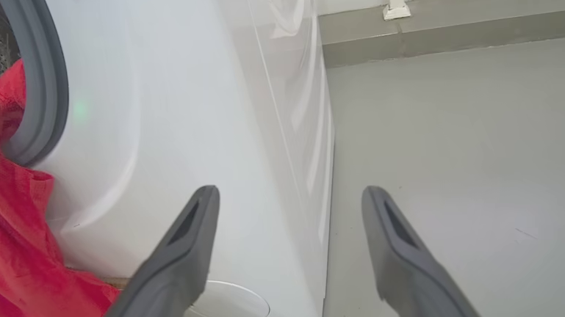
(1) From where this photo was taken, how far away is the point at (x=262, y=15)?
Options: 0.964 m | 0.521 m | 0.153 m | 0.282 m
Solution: 0.282 m
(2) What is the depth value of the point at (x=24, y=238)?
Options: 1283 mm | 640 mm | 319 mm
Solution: 319 mm
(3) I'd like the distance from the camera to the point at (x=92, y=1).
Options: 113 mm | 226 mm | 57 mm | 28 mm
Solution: 226 mm
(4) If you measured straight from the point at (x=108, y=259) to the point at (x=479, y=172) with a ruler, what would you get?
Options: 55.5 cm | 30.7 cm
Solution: 55.5 cm
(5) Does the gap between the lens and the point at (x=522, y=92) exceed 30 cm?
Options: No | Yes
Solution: Yes
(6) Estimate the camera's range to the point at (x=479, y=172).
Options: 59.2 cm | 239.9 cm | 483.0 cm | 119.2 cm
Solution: 59.2 cm
